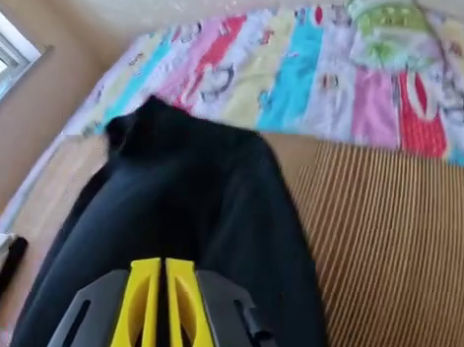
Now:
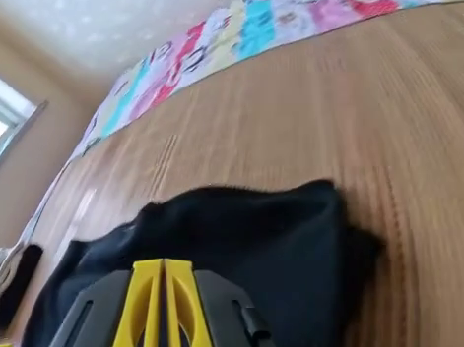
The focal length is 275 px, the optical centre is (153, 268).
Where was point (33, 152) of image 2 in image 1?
[32, 102]
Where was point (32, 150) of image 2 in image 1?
[30, 99]
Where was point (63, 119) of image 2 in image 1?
[70, 68]
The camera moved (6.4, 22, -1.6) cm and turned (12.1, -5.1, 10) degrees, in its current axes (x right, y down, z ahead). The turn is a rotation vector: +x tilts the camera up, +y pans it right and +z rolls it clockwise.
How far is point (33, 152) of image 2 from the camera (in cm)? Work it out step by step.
In image 1: (32, 102)
Lens distortion: too large to triangulate
Depth ≈ 166.9 cm
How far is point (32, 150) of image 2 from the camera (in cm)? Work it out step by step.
In image 1: (30, 99)
Lens distortion: too large to triangulate
Depth ≈ 166.0 cm
